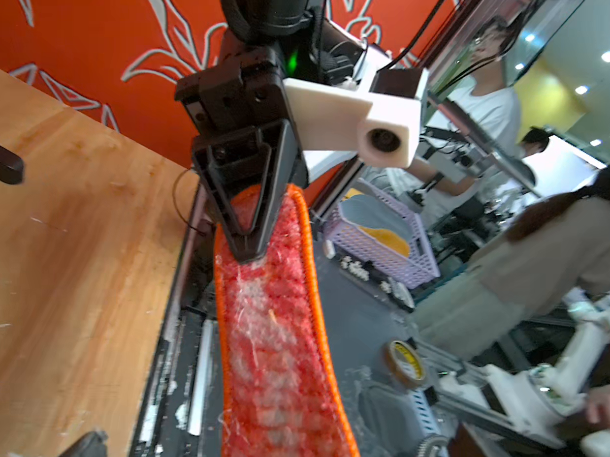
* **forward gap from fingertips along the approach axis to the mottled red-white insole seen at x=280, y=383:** 0.06 m
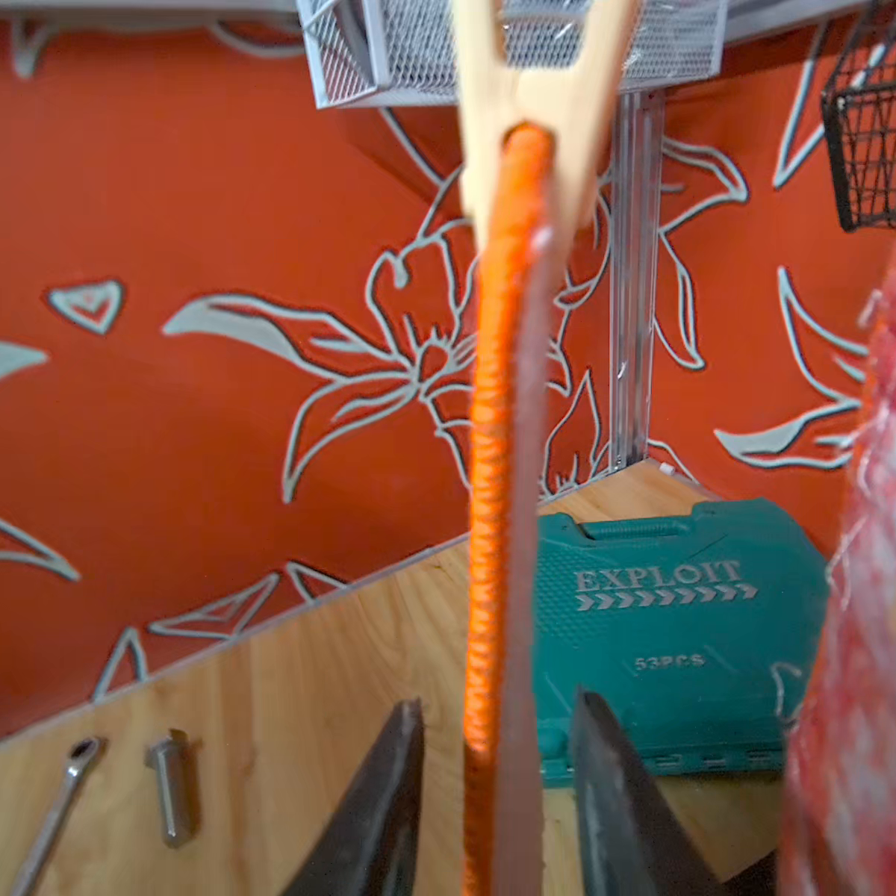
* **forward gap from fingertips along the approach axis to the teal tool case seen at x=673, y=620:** 0.17 m
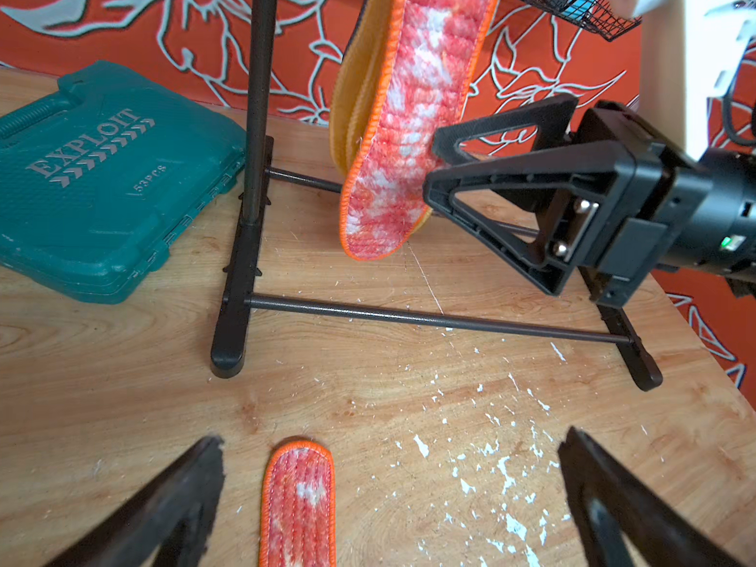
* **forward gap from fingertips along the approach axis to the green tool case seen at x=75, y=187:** 0.22 m
